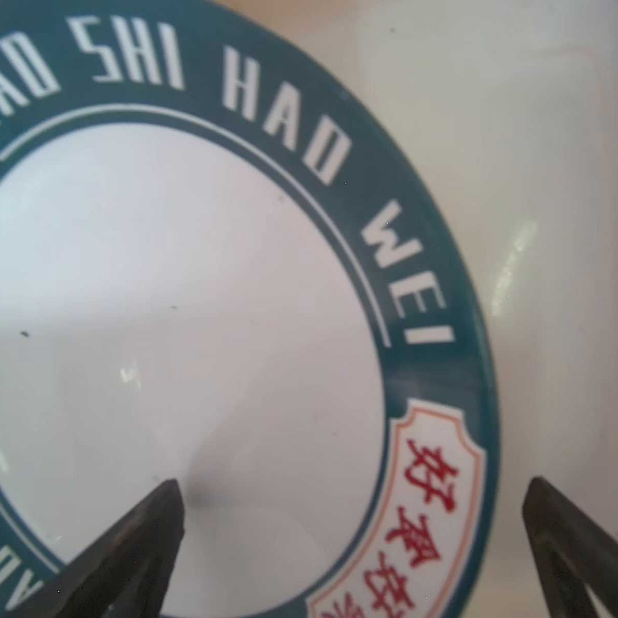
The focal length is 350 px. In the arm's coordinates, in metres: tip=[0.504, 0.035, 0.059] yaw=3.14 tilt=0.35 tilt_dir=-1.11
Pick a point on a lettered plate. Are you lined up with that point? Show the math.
Lettered plate: at (160, 281)
Where the gripper would land: (347, 499)
Offset right in the picture: about -0.051 m
Offset up in the picture: about 0.055 m
Picture right, in the arm's axes = (cos(yaw), sin(yaw)) = (cos(3.14), sin(3.14)) = (-1.000, 0.002)
Picture up, in the arm's axes = (-sin(yaw), cos(yaw)) = (-0.002, -1.000)
Move = offset right * picture right + offset up * picture up = -0.051 * (-1.000, 0.002) + 0.055 * (-0.002, -1.000) = (0.051, -0.055) m
Goal = tip + move = (0.504, 0.035) + (0.051, -0.055) = (0.555, -0.020) m
Length of the move = sqrt(0.051^2 + (-0.055)^2) = 0.075 m
Lined up (within 0.02 m)? 0.075 >= 0.02, so no
